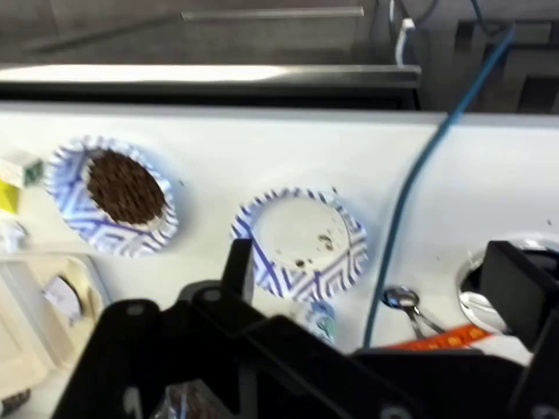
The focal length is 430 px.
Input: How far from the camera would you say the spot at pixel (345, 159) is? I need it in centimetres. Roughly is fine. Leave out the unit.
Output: 43
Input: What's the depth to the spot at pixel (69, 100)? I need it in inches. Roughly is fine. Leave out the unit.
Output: 20
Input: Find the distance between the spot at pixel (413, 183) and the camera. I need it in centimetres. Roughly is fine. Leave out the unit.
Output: 43
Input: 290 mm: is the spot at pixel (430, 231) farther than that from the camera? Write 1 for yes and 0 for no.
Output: 1
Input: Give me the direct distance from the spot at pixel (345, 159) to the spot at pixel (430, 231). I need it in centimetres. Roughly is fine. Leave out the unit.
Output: 12
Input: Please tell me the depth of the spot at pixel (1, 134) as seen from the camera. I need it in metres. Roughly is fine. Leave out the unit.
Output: 0.51
